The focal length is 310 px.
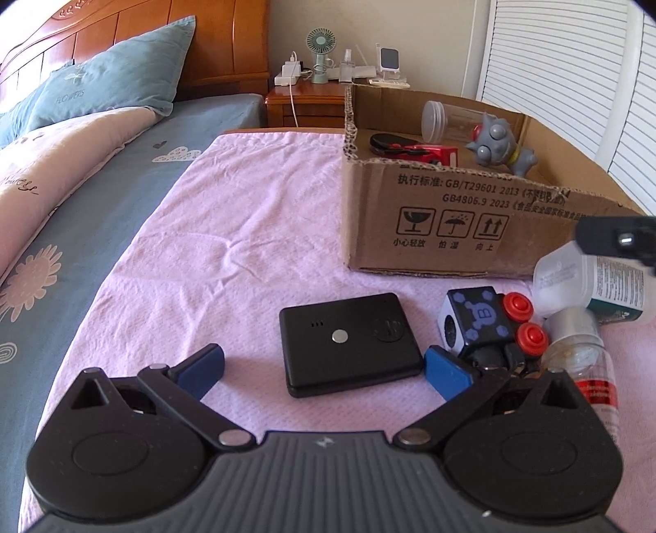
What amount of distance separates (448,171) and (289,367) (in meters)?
0.12

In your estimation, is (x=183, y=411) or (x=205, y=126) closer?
(x=183, y=411)

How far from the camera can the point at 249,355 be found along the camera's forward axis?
0.15m

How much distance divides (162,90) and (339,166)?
75.5cm

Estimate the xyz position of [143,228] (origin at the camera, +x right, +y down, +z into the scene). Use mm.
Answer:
(-155, -40, 228)

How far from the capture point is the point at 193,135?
607 millimetres

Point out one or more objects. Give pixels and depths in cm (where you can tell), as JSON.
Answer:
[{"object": "pink cloth", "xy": [229, 246], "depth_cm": 21.1}, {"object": "white bottle", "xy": [590, 279]}]

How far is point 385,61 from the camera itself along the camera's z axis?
32.02 inches

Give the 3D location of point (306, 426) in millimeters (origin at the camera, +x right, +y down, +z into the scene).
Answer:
(-8, 69, 127)

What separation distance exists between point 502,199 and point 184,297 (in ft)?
0.65

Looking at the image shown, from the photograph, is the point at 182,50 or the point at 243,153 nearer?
the point at 243,153

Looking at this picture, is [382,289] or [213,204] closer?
[382,289]

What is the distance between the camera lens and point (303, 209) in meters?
0.24

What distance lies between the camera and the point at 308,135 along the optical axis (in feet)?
1.17

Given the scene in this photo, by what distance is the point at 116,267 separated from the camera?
0.19 metres

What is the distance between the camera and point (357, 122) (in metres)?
0.34

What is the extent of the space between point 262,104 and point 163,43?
41.8cm

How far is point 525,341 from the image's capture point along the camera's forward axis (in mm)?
123
